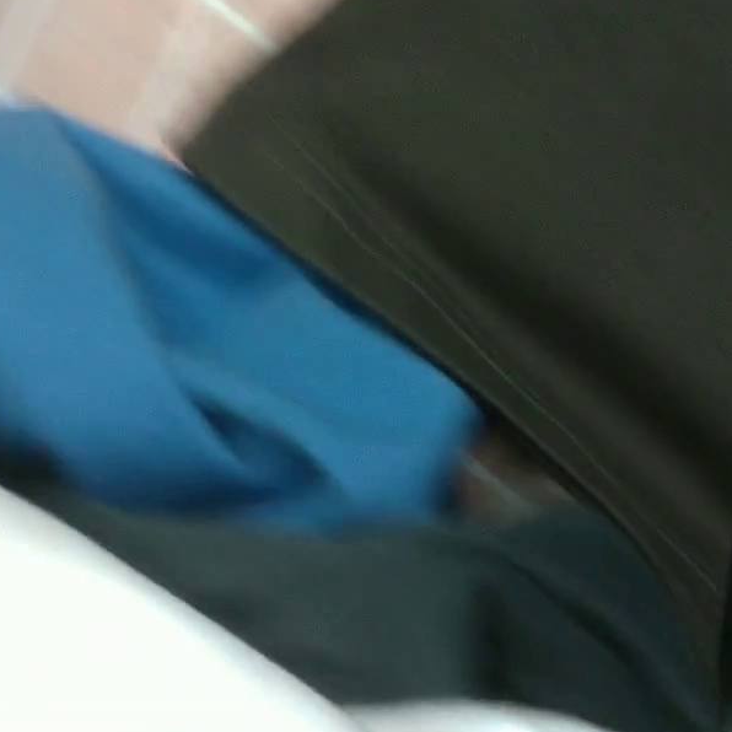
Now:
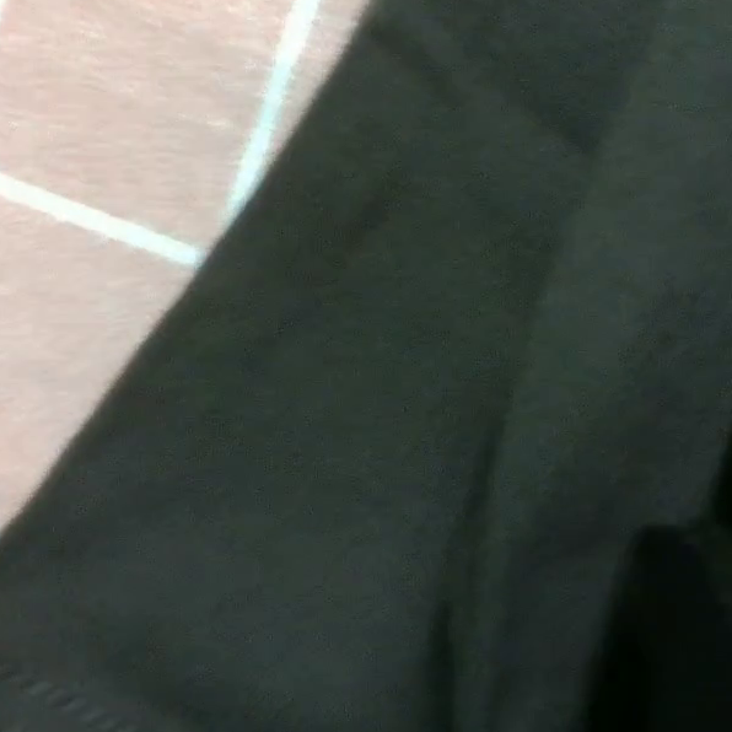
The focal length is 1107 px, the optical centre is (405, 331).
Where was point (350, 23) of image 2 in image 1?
out of view
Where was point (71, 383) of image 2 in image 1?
out of view
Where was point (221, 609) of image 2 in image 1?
[394, 107]
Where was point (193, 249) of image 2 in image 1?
out of view
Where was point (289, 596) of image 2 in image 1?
[436, 108]
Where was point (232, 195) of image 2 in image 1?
out of view
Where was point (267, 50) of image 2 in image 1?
out of view
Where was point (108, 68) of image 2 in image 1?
out of view
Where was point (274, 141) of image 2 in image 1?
out of view
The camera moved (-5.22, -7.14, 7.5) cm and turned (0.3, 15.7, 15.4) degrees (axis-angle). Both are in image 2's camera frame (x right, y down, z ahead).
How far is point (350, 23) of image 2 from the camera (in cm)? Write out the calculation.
Match in image 1: out of view, so can't triangulate
Depth by eye ≈ 14.1 cm
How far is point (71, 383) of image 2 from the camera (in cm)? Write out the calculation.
Match in image 1: out of view, so can't triangulate
Depth by eye ≈ 14.8 cm
